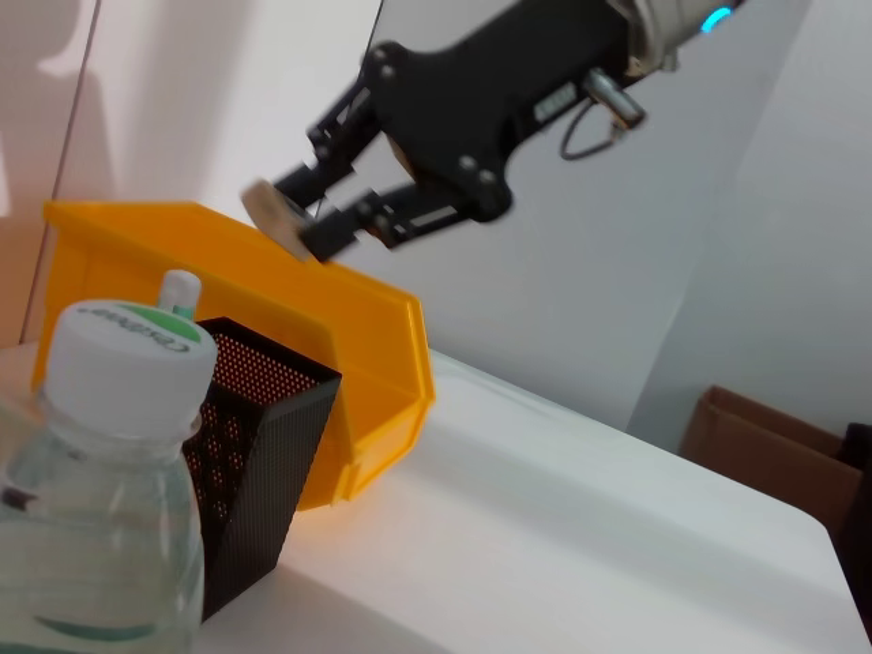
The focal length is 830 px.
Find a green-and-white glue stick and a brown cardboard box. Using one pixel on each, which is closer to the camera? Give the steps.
Green-and-white glue stick: pixel (179, 289), depth: about 32.6 cm
Brown cardboard box: pixel (765, 458), depth: about 248.9 cm
Compare the depths: 32.6 < 248.9
Answer: green-and-white glue stick
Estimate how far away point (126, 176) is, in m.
0.590
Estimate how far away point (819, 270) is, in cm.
264.5
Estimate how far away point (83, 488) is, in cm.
16.3
